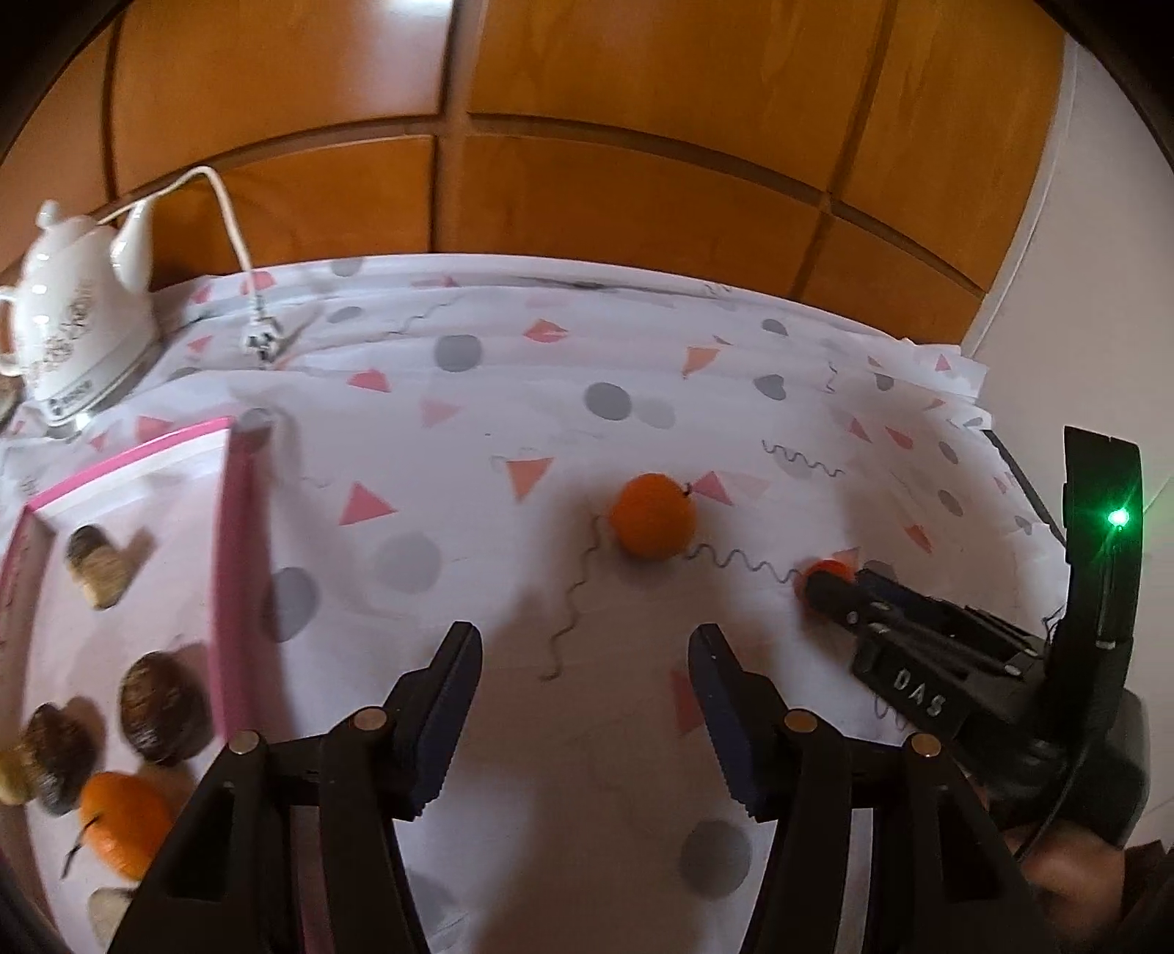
Question: Suppose the pink-rimmed tray @ (234, 558) gets bumped leftward in the photo. Does that move it toward the centre?
Answer: No.

Question: To push the pink-rimmed tray @ (234, 558) off the nearer of the photo's left and right edges, which side of it do I poke, left or right?
Answer: Right.

